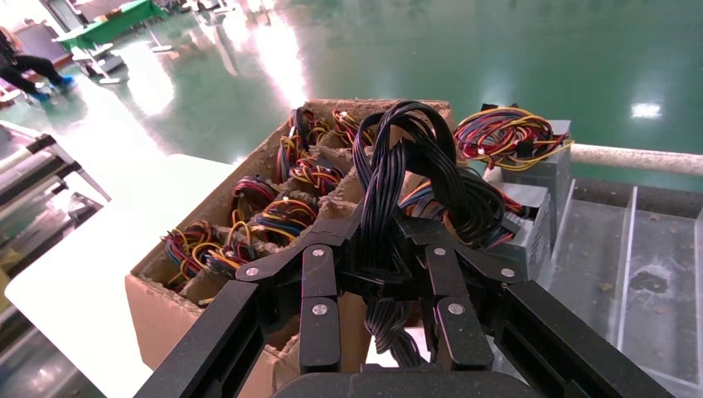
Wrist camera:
The camera is separated from the spot at <623, 162> by 48.8 centimetres.
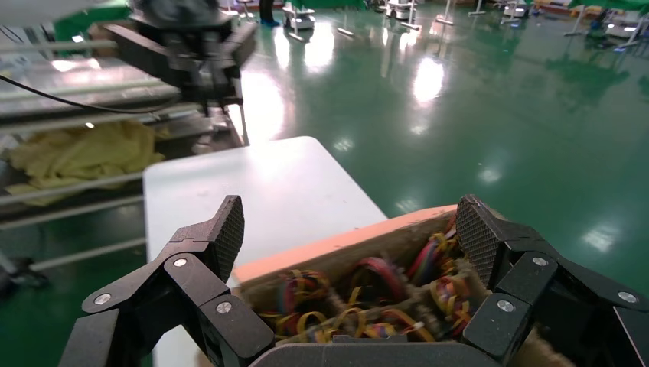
The camera is separated from the spot at <374, 185> by 246.7 centimetres.
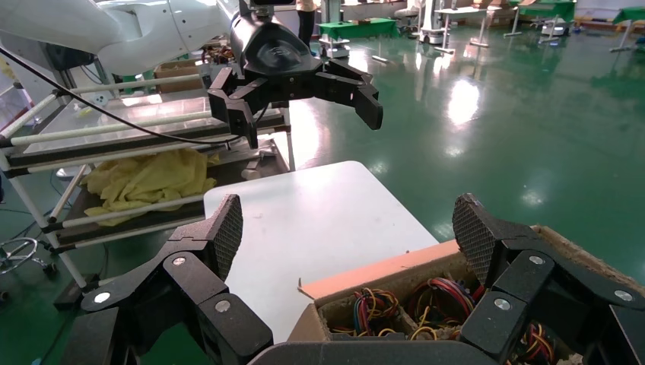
The camera is separated from the spot at <500, 168> by 284.7 centimetres.
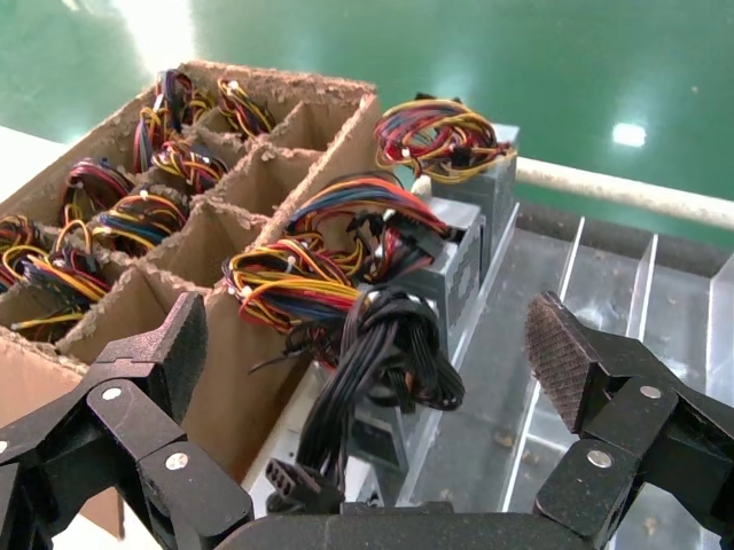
The camera is separated from the spot at <299, 230> by 40.2 centimetres.
